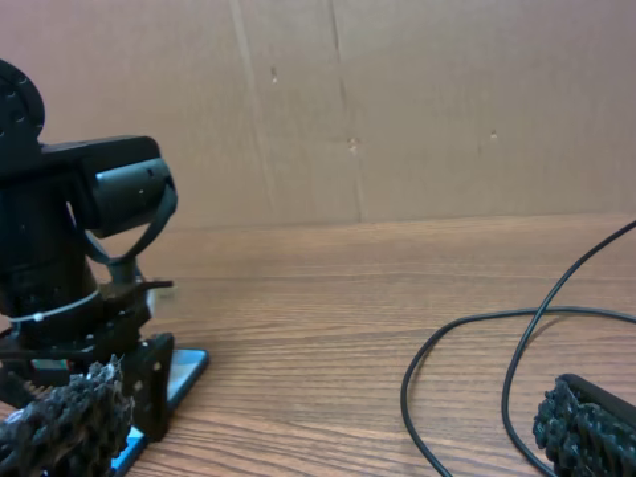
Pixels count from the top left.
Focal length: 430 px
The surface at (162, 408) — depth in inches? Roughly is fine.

13

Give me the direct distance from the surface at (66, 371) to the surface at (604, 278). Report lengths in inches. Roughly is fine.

18

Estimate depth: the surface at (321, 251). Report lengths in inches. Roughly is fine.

23

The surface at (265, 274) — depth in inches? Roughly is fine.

22

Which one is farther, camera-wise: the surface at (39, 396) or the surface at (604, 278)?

surface at (604, 278)

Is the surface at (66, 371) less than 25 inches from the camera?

Yes.

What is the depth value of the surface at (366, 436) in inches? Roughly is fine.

12

